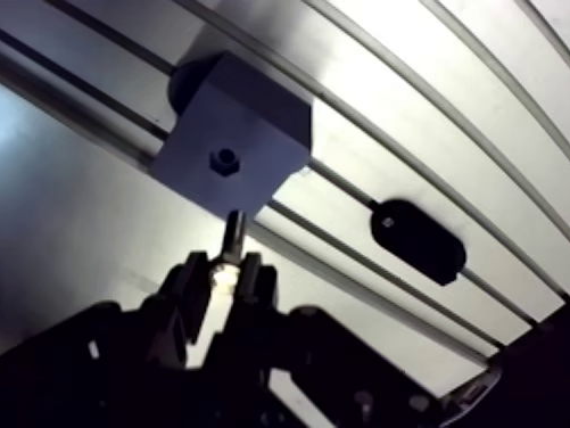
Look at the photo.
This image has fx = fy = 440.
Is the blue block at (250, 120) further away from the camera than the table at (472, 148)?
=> No.
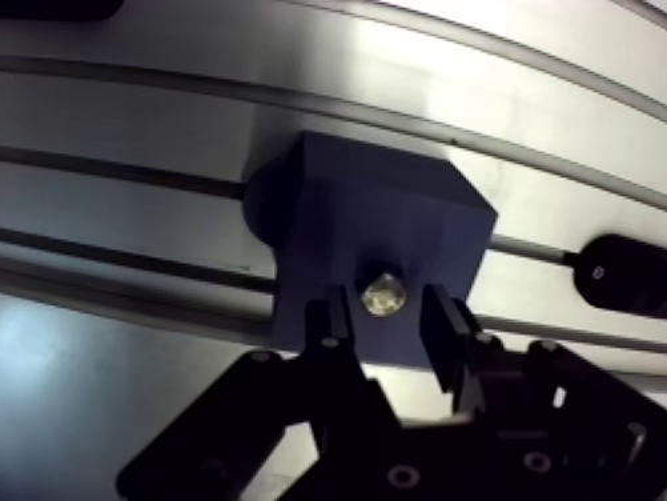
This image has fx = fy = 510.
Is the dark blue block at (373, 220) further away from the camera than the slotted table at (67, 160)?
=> No.
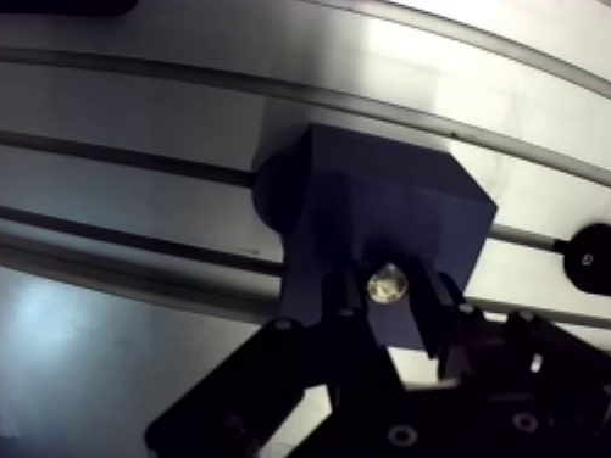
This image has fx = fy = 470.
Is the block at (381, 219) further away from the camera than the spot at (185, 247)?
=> No.
